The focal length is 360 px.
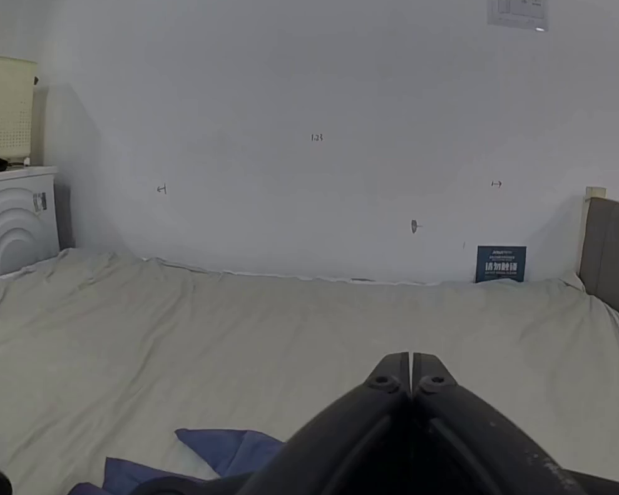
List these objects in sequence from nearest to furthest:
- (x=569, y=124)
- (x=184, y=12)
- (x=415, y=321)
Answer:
1. (x=415, y=321)
2. (x=569, y=124)
3. (x=184, y=12)

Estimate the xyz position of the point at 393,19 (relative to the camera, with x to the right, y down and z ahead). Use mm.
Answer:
(238, -756, 993)

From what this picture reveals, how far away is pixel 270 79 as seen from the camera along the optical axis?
3.775 feet

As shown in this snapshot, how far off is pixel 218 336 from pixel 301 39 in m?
0.959

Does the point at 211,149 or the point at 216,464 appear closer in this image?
the point at 216,464

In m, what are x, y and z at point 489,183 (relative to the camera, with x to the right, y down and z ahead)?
(0.582, -0.207, 1.041)

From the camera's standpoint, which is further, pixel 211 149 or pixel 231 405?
pixel 211 149

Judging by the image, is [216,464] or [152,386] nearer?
[216,464]

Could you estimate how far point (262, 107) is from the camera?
118.1cm

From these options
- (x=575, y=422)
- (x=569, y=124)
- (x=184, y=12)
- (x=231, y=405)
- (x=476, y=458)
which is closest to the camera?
(x=476, y=458)

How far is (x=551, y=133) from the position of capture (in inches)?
37.06

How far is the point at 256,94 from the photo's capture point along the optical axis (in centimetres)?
117.6

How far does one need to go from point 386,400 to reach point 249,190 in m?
1.223

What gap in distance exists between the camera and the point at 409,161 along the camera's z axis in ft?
3.593

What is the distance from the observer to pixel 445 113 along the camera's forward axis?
1.026 m

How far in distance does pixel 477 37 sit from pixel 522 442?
1242mm

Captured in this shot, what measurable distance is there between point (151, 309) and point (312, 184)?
0.645 m

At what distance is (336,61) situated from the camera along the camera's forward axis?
1.079m

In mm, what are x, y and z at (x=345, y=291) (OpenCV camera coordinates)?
(104, 132, 1056)

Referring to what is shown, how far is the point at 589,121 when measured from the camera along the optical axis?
0.887 m

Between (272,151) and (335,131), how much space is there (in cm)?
23.3

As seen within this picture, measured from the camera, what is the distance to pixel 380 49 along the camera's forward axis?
103.1cm

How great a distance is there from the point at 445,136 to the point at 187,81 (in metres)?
0.980
